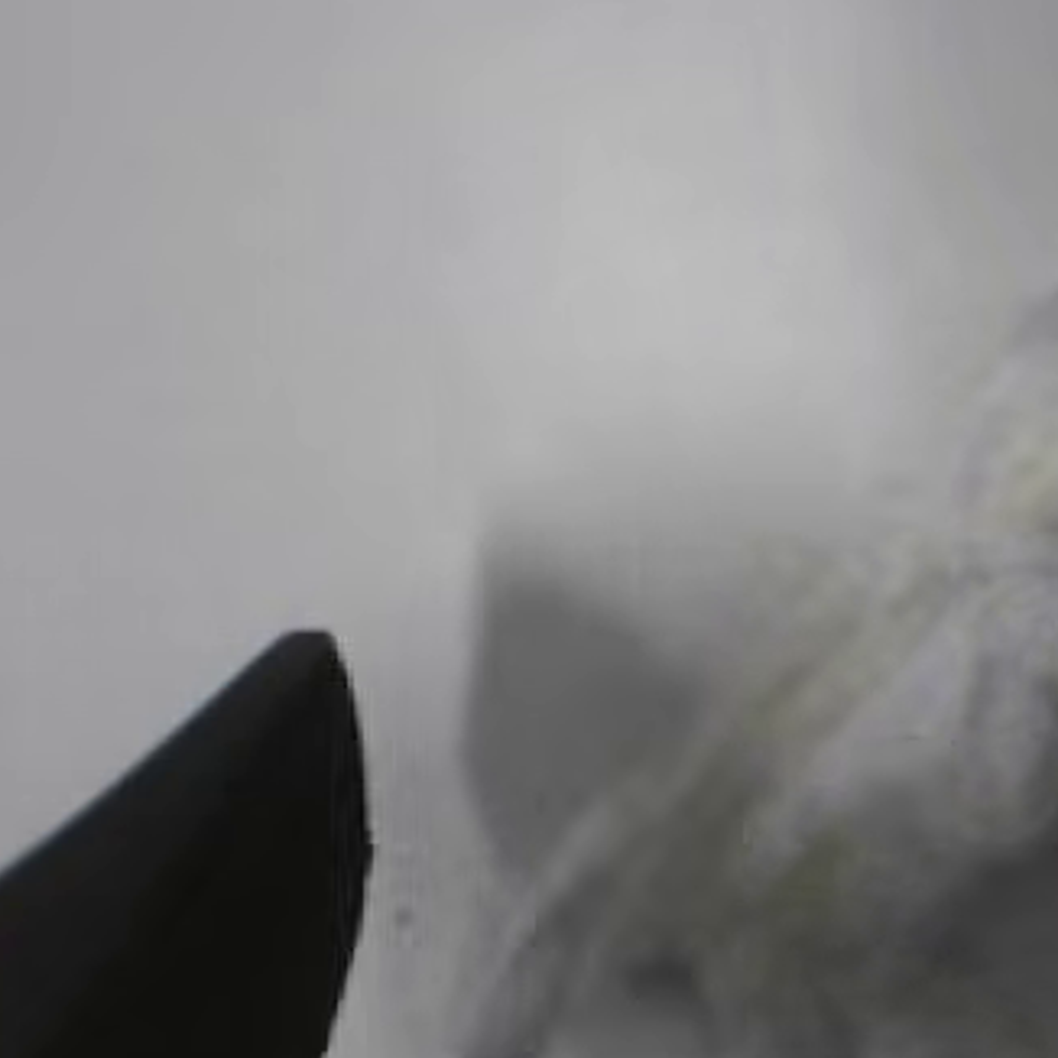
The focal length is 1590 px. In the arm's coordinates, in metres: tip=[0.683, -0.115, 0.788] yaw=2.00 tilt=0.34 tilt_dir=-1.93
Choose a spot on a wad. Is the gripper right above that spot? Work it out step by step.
Wad: at (1004, 673)
Going straight down, the gripper lands at: (751, 726)
Error right in the picture ≈ 0.020 m
Error up in the picture ≈ 0.006 m
Picture right, in the arm's axes = (cos(yaw), sin(yaw)) = (cos(2.00), sin(2.00)) = (-0.416, 0.909)
Picture up, in the arm's axes = (-sin(yaw), cos(yaw)) = (-0.909, -0.416)
Move = error right × picture right + error up × picture up = 0.020 × (-0.416, 0.909) + 0.006 × (-0.909, -0.416) = (-0.014, 0.016) m
Target = tip + move = (0.683, -0.115) + (-0.014, 0.016) = (0.669, -0.099) m
Length of the move = √((-0.014)² + 0.016²) = 0.021 m
Lined up (within 0.02 m)? 0.021 ≥ 0.02, so no
